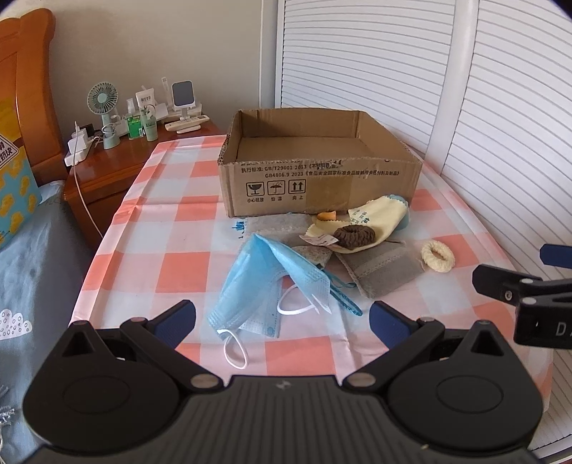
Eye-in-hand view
What's the depth of the spot at [82, 303] in this frame?
=> Relative to the camera, the spot at [82, 303] sits at a depth of 22.6 centimeters.
What's the depth of the spot at [430, 61] in this frame?
=> Relative to the camera, the spot at [430, 61] sits at a depth of 41.3 centimeters.
What's the depth of the spot at [461, 148] in this frame?
=> Relative to the camera, the spot at [461, 148] sits at a depth of 41.7 centimeters.
What's the depth of the spot at [147, 309] in this frame?
=> Relative to the camera, the spot at [147, 309] sits at a depth of 23.2 centimeters.
What's the depth of the spot at [450, 137] in this frame?
=> Relative to the camera, the spot at [450, 137] sits at a depth of 42.8 centimeters.
